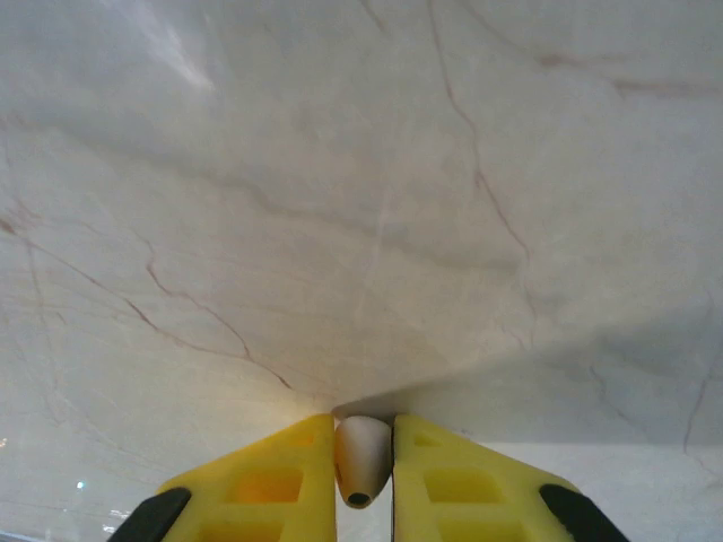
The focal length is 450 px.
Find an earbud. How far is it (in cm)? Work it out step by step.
Pixel: (362, 457)
Edge pixels: (363, 416), (363, 507)
Size in pixels = 507 − 416 = 91 px
Physical size ≈ 1.6 cm
Distance from the camera = focal length × physical size ÷ size in pixels = 450 × 1.6 ÷ 91 = 7.9 cm
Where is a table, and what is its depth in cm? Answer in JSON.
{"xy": [340, 169], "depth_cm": 5.2}
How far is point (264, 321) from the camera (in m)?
0.071
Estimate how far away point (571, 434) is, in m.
0.094
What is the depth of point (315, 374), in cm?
8.2
